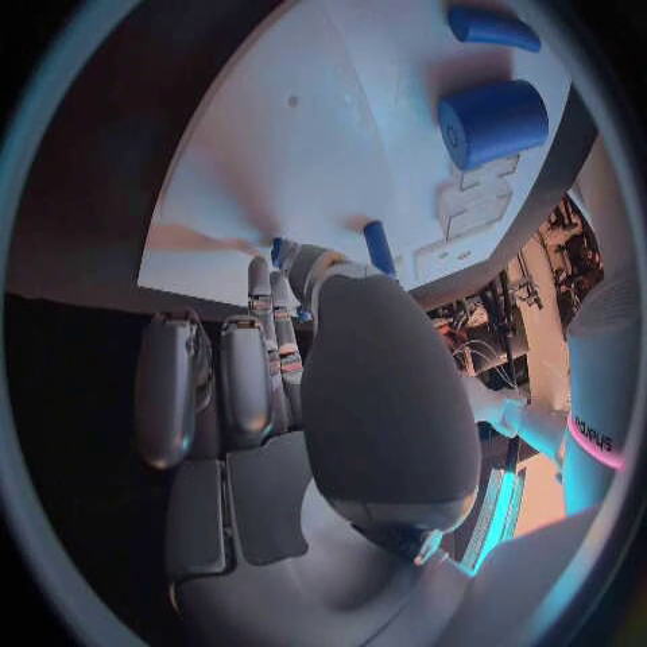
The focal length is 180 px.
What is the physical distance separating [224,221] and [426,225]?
178 mm

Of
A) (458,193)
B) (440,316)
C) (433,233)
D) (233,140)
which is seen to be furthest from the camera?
(440,316)

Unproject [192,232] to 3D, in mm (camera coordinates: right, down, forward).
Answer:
(-86, -50, 100)

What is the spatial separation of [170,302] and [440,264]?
0.380 meters

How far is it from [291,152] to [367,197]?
60 mm

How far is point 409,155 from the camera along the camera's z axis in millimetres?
84

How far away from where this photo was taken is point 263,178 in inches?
3.30

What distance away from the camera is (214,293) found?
0.191 meters

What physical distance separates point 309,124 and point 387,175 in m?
0.059

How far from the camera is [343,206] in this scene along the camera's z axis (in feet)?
0.378

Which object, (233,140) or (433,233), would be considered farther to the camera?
(433,233)

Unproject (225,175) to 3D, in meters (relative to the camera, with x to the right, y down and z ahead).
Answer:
(-0.048, -0.061, 0.075)

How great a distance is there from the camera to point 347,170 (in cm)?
9.0

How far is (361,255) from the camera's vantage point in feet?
0.599

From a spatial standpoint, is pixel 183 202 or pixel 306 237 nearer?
pixel 183 202

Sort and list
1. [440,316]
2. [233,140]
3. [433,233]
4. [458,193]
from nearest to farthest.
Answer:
1. [233,140]
2. [458,193]
3. [433,233]
4. [440,316]

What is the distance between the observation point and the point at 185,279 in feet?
0.487

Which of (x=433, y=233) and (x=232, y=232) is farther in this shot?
(x=433, y=233)

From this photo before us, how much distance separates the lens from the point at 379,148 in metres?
0.080

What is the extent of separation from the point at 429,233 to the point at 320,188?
136mm

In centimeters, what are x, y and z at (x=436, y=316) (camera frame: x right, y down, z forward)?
(101.0, -5.1, 137.1)

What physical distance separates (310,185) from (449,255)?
21.7cm

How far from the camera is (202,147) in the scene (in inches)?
2.26
